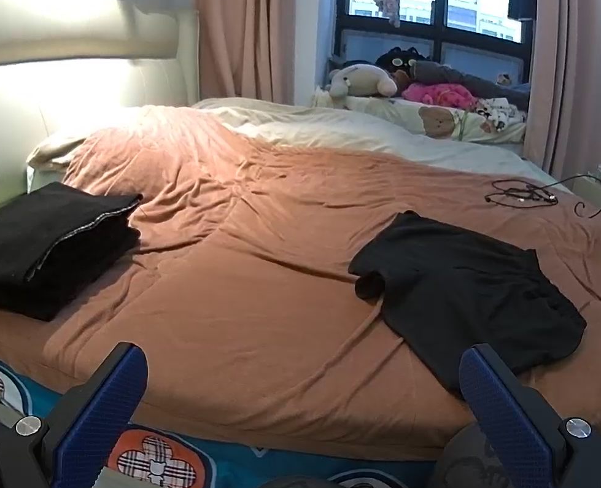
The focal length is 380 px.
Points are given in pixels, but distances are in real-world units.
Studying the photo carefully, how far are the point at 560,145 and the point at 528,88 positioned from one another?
49.4cm

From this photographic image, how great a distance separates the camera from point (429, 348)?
39.9 centimetres

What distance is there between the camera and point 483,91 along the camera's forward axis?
1.844m

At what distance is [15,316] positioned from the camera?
0.408 meters

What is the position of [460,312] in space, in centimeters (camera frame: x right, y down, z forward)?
(19.2, 8.4, 42.2)

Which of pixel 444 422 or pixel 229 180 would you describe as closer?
pixel 444 422

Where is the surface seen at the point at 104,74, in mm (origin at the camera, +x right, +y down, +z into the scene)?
(-686, -586, 1091)

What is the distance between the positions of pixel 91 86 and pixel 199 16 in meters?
0.904

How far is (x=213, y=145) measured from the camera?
1.009 m

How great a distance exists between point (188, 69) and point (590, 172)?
2.187 metres

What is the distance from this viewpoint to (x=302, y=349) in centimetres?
42.9

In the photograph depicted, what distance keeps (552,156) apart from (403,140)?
0.966 meters

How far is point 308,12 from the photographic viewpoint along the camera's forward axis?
65.07 inches

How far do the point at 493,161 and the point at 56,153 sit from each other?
1555 millimetres

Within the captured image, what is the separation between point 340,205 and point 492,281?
41.7cm

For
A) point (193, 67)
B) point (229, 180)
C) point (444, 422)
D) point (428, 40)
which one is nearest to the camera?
point (444, 422)

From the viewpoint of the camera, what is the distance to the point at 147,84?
136.2 cm

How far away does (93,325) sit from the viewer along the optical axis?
43.6 centimetres

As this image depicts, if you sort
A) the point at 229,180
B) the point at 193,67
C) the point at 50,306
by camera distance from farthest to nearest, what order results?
the point at 193,67, the point at 229,180, the point at 50,306

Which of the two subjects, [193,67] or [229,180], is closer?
[229,180]

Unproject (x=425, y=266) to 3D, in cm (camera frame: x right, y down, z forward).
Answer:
(17.4, 3.2, 50.8)

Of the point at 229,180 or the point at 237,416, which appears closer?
the point at 237,416

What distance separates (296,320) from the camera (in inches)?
18.88
